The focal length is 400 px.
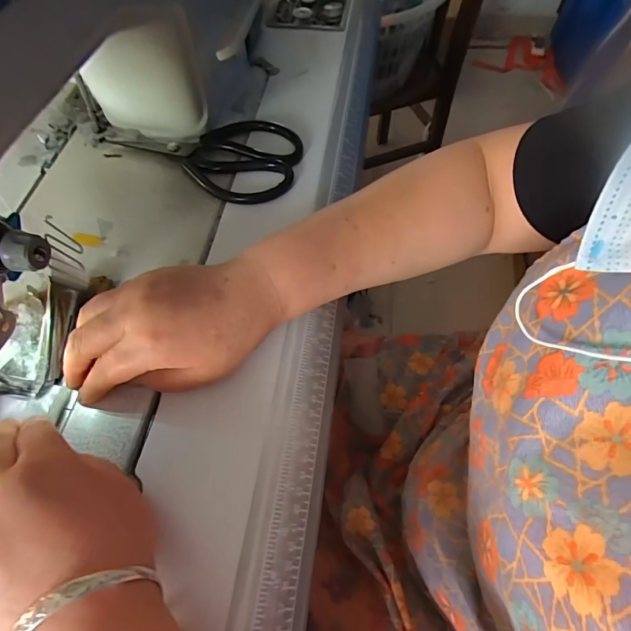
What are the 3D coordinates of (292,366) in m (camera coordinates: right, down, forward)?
(-0.016, 0.037, 0.282)

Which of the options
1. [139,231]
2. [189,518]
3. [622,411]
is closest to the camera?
[622,411]

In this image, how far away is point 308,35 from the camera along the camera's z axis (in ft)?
1.604

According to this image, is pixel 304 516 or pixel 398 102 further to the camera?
pixel 398 102

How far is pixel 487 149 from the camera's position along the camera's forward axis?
12.01 inches

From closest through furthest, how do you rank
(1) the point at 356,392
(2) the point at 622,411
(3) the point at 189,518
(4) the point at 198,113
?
(2) the point at 622,411
(3) the point at 189,518
(4) the point at 198,113
(1) the point at 356,392

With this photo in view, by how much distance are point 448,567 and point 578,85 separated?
1.102m

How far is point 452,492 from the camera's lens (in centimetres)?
31.7

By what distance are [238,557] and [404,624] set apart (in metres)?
0.162

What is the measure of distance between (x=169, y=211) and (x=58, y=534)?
262mm

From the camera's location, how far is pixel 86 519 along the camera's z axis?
184 millimetres

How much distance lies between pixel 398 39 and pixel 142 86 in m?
0.694

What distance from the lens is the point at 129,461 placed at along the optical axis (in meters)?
0.249

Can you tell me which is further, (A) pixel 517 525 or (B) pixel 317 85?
(B) pixel 317 85

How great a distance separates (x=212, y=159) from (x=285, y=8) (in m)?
0.303

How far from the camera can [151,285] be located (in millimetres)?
245

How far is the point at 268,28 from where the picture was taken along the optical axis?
1.638 feet

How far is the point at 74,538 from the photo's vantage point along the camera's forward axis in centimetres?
17.7

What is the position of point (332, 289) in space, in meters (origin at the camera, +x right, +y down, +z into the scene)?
(0.012, -0.018, 0.277)

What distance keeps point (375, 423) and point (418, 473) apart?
85 mm

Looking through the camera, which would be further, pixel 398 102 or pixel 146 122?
pixel 398 102

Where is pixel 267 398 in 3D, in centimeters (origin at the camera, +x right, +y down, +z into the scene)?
(-3.3, 5.8, 27.5)

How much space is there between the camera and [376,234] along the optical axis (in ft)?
0.941
